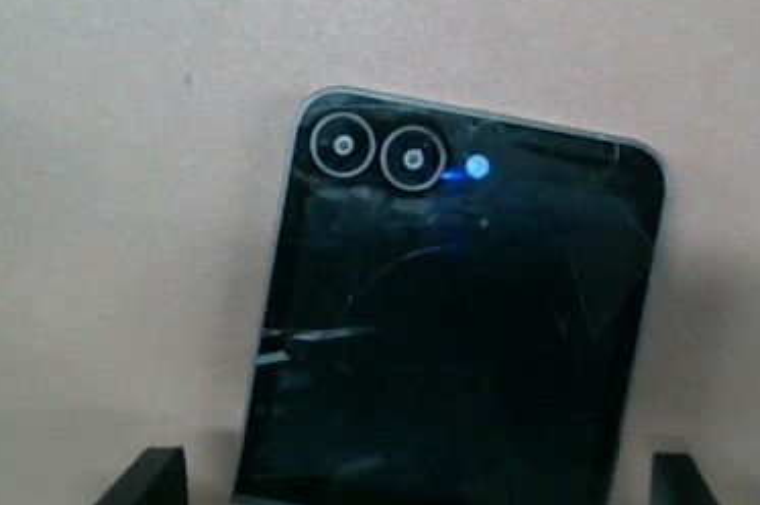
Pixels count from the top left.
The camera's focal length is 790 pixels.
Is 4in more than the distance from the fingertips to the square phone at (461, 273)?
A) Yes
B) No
A
